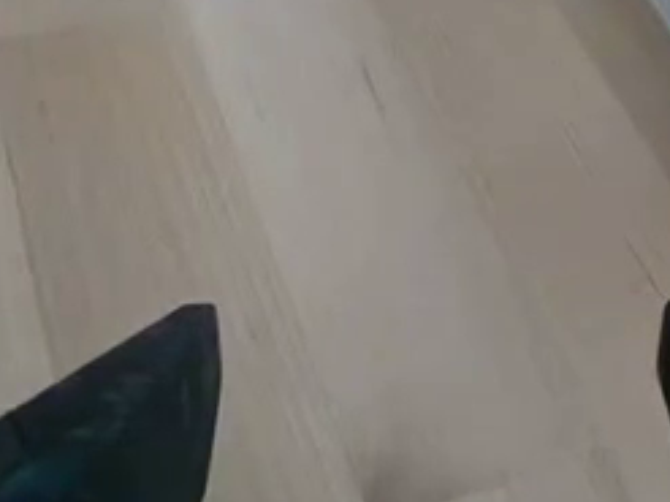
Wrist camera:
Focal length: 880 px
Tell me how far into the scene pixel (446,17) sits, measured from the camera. Looks like 222 millimeters.
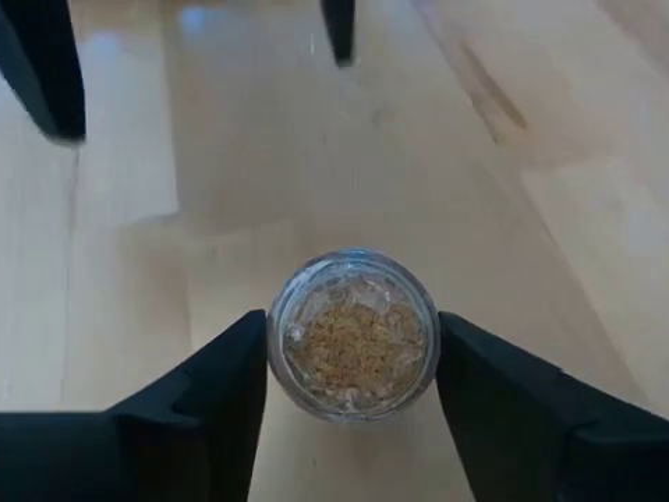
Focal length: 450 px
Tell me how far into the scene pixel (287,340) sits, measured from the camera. Looks like 93 millimeters.
